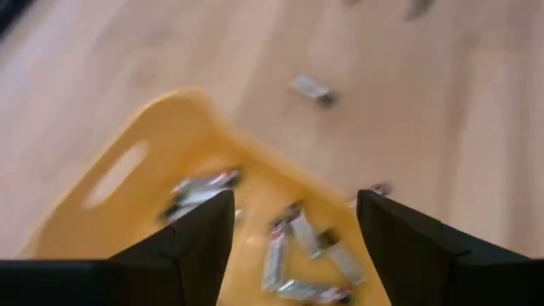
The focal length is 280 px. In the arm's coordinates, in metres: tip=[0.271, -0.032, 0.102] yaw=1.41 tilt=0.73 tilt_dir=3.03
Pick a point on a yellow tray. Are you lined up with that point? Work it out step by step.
Yellow tray: at (178, 144)
Spot straight below the gripper: (294, 235)
Error right in the image ≈ -0.090 m
Error up in the image ≈ 0.067 m
Image right, in the arm's axes = (cos(yaw), sin(yaw)) = (cos(1.41), sin(1.41)) = (0.160, 0.987)
Image up, in the arm's axes = (-sin(yaw), cos(yaw)) = (-0.987, 0.160)
Move = error right · image right + error up · image up = -0.090 · (0.160, 0.987) + 0.067 · (-0.987, 0.160) = (-0.081, -0.078) m
Target = tip + move = (0.271, -0.032) + (-0.081, -0.078) = (0.190, -0.110) m
Distance to move = √((-0.081)² + (-0.078)²) = 0.112 m
Lined up (within 0.02 m)? 0.112 ≥ 0.02, so no
